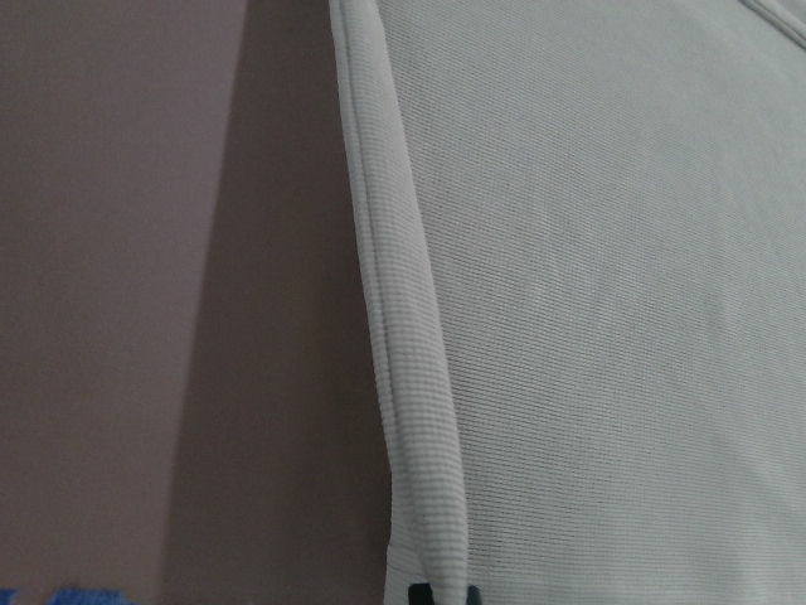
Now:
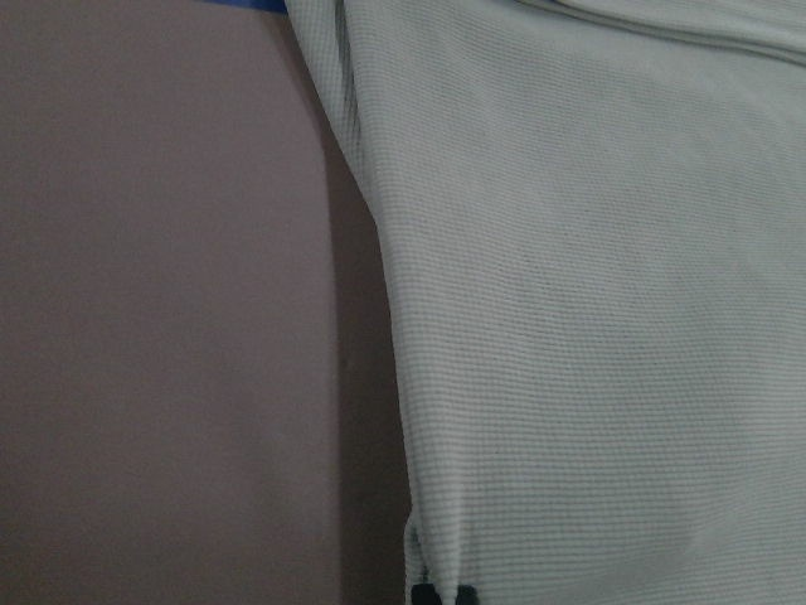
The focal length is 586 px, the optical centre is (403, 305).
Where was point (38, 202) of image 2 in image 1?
out of view
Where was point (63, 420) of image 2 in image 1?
out of view
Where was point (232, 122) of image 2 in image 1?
out of view
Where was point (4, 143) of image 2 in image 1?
out of view
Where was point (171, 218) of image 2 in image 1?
out of view
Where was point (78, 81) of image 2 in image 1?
out of view
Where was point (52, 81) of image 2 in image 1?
out of view
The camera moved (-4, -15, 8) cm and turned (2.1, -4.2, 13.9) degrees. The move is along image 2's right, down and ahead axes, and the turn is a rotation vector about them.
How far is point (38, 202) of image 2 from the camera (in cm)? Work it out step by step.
Match in image 1: out of view, so can't triangulate
Depth ≈ 16.6 cm
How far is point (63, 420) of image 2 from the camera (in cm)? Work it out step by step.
Match in image 1: out of view, so can't triangulate
Depth ≈ 15.2 cm
